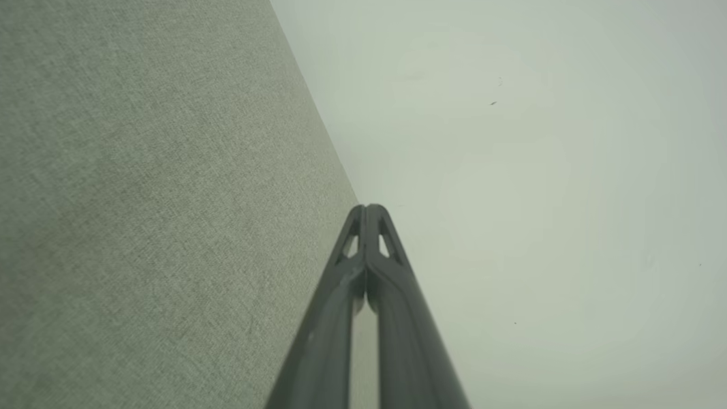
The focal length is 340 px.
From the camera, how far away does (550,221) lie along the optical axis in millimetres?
634

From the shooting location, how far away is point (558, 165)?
0.569 meters

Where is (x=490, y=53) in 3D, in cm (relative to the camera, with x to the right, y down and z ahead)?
(18.9, -22.6, 48.2)

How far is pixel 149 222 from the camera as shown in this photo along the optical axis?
150 mm

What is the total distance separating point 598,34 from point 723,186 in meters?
0.346

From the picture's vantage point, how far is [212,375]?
168 millimetres

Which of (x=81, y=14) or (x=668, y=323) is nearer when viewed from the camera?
(x=81, y=14)

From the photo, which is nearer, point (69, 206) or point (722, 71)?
point (69, 206)

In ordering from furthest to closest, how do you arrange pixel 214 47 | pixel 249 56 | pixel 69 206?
pixel 249 56
pixel 214 47
pixel 69 206

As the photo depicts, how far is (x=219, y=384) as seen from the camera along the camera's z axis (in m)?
0.171

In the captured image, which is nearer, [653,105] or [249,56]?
[249,56]

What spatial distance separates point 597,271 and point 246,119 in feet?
2.438

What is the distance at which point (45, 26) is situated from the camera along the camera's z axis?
0.119m

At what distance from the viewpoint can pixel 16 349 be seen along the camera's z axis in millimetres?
103

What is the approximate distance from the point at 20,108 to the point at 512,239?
0.708 m

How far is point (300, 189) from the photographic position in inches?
10.86

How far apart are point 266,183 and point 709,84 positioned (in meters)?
0.622

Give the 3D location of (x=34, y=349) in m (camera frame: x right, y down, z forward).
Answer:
(-0.110, 0.049, 0.107)

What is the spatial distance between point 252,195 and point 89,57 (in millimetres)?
110

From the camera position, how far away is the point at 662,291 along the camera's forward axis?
67.6 cm

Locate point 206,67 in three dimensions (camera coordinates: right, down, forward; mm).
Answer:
(-98, -85, 198)

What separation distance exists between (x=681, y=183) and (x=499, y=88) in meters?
0.356

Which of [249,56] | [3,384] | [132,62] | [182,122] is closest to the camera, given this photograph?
[3,384]
